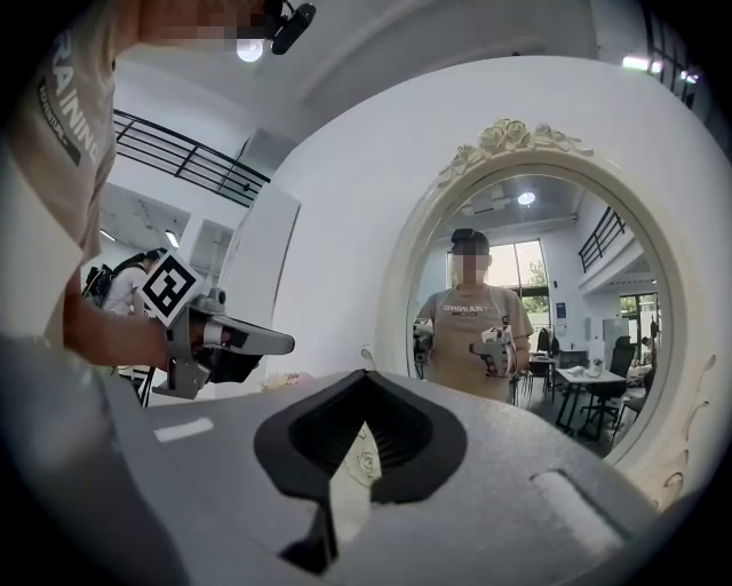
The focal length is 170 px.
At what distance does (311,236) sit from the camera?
28.60 inches

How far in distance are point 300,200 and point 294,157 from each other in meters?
1.418

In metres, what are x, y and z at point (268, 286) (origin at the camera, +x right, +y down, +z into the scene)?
(-0.516, -0.012, 0.834)

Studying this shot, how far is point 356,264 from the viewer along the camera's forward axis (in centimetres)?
47.1

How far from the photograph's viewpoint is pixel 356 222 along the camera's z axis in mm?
523

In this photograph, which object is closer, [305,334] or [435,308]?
[435,308]

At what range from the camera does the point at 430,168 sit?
37.4cm

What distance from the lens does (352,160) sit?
0.666 meters

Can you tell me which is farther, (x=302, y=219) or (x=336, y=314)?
(x=302, y=219)

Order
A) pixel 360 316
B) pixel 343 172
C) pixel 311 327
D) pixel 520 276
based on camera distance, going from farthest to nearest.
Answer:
1. pixel 343 172
2. pixel 311 327
3. pixel 360 316
4. pixel 520 276

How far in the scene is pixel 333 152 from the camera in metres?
0.872

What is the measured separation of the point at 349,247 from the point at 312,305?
23.4 centimetres

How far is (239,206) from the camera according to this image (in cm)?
243.8

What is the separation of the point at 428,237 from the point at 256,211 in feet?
2.967

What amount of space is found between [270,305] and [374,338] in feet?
2.416

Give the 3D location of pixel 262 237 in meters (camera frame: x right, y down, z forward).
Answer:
(-0.551, -0.271, 0.814)

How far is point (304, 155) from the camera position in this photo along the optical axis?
139.5 cm

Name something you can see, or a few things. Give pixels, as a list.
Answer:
- mirror (539, 345)
